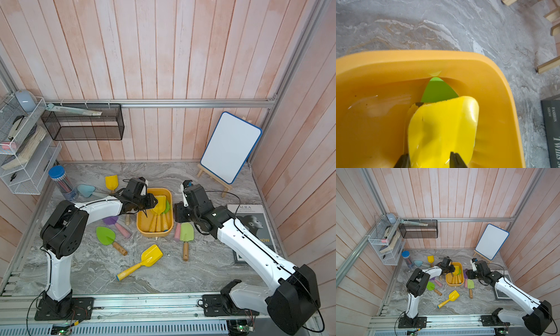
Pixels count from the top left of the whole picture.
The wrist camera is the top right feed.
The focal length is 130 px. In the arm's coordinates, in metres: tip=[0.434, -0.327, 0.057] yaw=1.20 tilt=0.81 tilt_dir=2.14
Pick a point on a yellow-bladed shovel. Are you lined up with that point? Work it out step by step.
Yellow-bladed shovel: at (440, 127)
Where the gripper would land if it went straight down: (425, 155)
Error right in the image ≈ 0.011 m
Error up in the image ≈ 0.021 m
Image right, in the arm's axes = (cos(yaw), sin(yaw)) = (cos(1.20), sin(1.20)) = (0.362, 0.932)
Image up, in the arm's axes = (-sin(yaw), cos(yaw)) = (-0.932, 0.362)
Move = error right × image right + error up × image up = 0.011 × (0.362, 0.932) + 0.021 × (-0.932, 0.362) = (-0.016, 0.018) m
New position = tip + move = (0.434, -0.327) + (-0.016, 0.018) = (0.418, -0.309) m
Distance to move = √((-0.016)² + 0.018²) = 0.024 m
Lined up (within 0.02 m)? 0.024 ≥ 0.02, so no
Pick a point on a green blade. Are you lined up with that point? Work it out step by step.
Green blade: at (437, 90)
Where the gripper would land if it went straight down: (425, 155)
Error right in the image ≈ 0.021 m
Error up in the image ≈ 0.052 m
Image right, in the arm's axes = (cos(yaw), sin(yaw)) = (cos(1.20), sin(1.20)) = (0.362, 0.932)
Image up, in the arm's axes = (-sin(yaw), cos(yaw)) = (-0.932, 0.362)
Move = error right × image right + error up × image up = 0.021 × (0.362, 0.932) + 0.052 × (-0.932, 0.362) = (-0.041, 0.038) m
New position = tip + move = (0.434, -0.327) + (-0.041, 0.038) = (0.393, -0.289) m
Distance to move = √((-0.041)² + 0.038²) = 0.056 m
Lined up (within 0.02 m)? 0.056 ≥ 0.02, so no
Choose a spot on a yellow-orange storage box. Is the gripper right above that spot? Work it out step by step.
Yellow-orange storage box: at (408, 57)
Where the gripper would land if it went straight down: (425, 155)
Error right in the image ≈ -0.027 m
Error up in the image ≈ 0.061 m
Image right, in the arm's axes = (cos(yaw), sin(yaw)) = (cos(1.20), sin(1.20)) = (0.362, 0.932)
Image up, in the arm's axes = (-sin(yaw), cos(yaw)) = (-0.932, 0.362)
Move = error right × image right + error up × image up = -0.027 × (0.362, 0.932) + 0.061 × (-0.932, 0.362) = (-0.067, -0.003) m
New position = tip + move = (0.434, -0.327) + (-0.067, -0.003) = (0.367, -0.330) m
Distance to move = √((-0.067)² + (-0.003)²) = 0.067 m
Lined up (within 0.02 m)? 0.067 ≥ 0.02, so no
